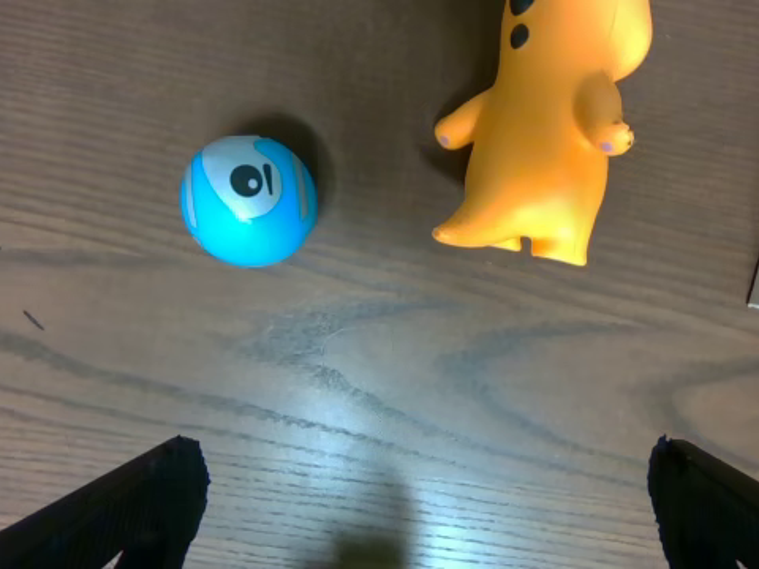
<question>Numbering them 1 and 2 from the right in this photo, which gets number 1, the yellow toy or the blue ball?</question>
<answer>The yellow toy</answer>
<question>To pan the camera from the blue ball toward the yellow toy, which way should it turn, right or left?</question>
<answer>Right</answer>
